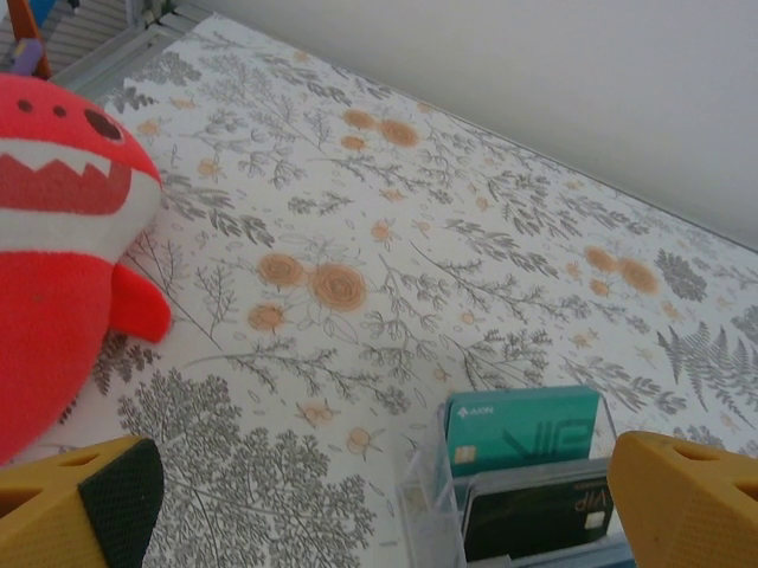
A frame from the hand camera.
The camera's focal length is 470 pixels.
Query: Is the red plush toy at [79, 182] on the left or right of the gripper as seen in the photo?
A. left
B. right
Result: A.
Query: How far ahead of the fingertips, along the approach axis, is the red plush toy at [79, 182]?
A. 0.145 meters
B. 0.244 meters
C. 0.086 meters
Result: A.
Query: To aim at the red plush toy at [79, 182], must I shift up or down in what my camera sees?
A. up
B. down
Result: A.
